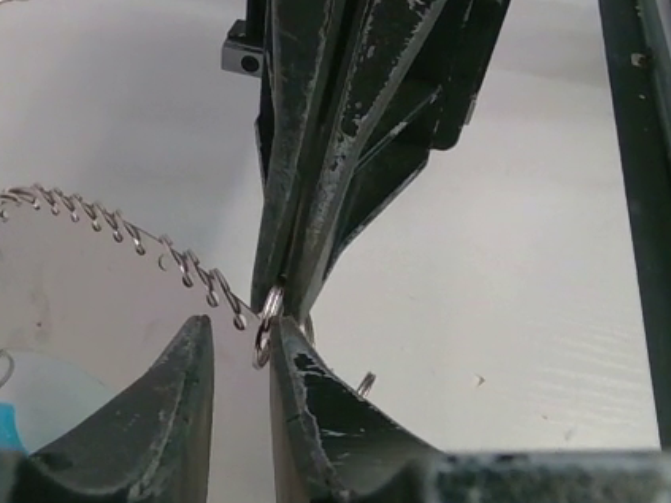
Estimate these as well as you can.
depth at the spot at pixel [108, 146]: 35.6 cm.
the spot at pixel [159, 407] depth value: 9.1 cm.
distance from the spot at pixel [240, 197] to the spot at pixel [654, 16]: 34.5 cm.
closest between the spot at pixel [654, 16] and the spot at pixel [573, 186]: The spot at pixel [573, 186].
